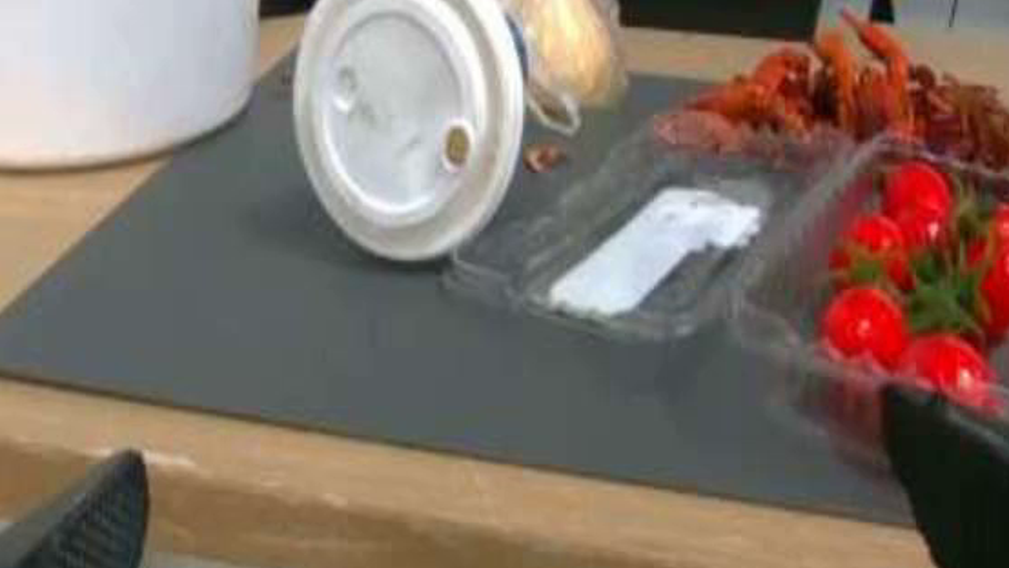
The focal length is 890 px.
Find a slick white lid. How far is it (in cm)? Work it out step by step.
Position in the image: (410, 101)
Edge pixels: (292, 101), (527, 101)
Size in pixels = 527 − 292 = 235 px
Real size ≈ 9.0 cm
Distance from the camera = focal length × real size ÷ size in pixels = 890 × 9.0 ÷ 235 = 34.1 cm
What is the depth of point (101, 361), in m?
0.292
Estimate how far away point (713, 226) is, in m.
0.377
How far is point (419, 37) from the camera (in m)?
0.323
